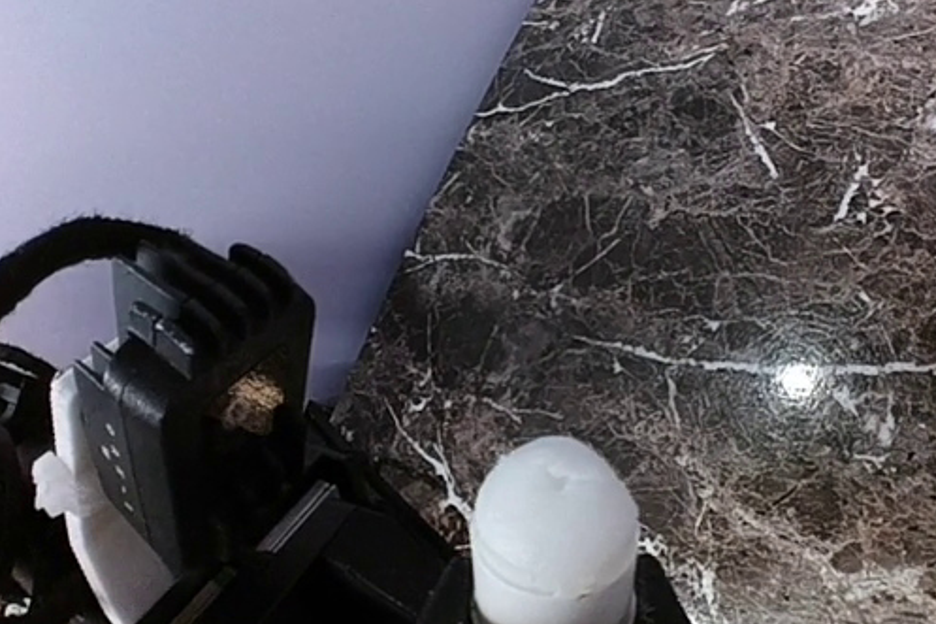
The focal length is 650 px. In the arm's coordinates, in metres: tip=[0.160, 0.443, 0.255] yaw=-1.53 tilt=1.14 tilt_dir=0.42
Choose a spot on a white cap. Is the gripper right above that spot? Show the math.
White cap: at (556, 517)
Going straight down, the gripper lands at: (880, 576)
Error right in the picture ≈ 0.022 m (as if seen from straight overhead; perspective puts the point's pixel left of the landing spot)
Error up in the picture ≈ 0.006 m
Picture right, in the arm's axes = (cos(yaw), sin(yaw)) = (cos(-1.53), sin(-1.53)) = (0.041, -0.999)
Picture up, in the arm's axes = (-sin(yaw), cos(yaw)) = (0.999, 0.041)
Move = error right × picture right + error up × picture up = 0.022 × (0.041, -0.999) + 0.006 × (0.999, 0.041) = (0.007, -0.022) m
Target = tip + move = (0.160, 0.443) + (0.007, -0.022) = (0.167, 0.421) m
Distance to move = √(0.007² + (-0.022)²) = 0.023 m
Lined up (within 0.02 m)? 0.023 ≥ 0.02, so no
